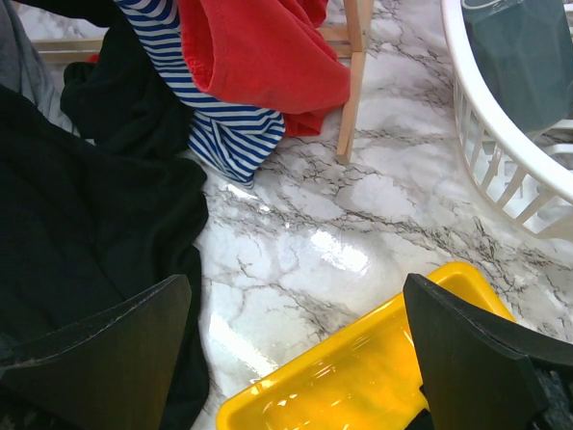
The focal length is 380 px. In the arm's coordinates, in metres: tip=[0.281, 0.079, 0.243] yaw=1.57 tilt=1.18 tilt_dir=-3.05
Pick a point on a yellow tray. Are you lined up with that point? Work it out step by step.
Yellow tray: at (319, 385)
Going straight down, the gripper lands at: (360, 321)
Gap right in the image ≈ -0.041 m
Gap up in the image ≈ -0.058 m
Image right, in the arm's axes = (cos(yaw), sin(yaw)) = (cos(1.57), sin(1.57)) = (0.001, 1.000)
Image up, in the arm's axes = (-sin(yaw), cos(yaw)) = (-1.000, 0.001)
Move = gap right · image right + gap up · image up = -0.041 · (0.001, 1.000) + (-0.058) · (-1.000, 0.001) = (0.058, -0.041) m
New position = tip + move = (0.281, 0.079) + (0.058, -0.041) = (0.339, 0.038) m
Distance to move = √(0.058² + (-0.041)²) = 0.071 m
Lined up (within 0.02 m)? 0.071 ≥ 0.02, so no
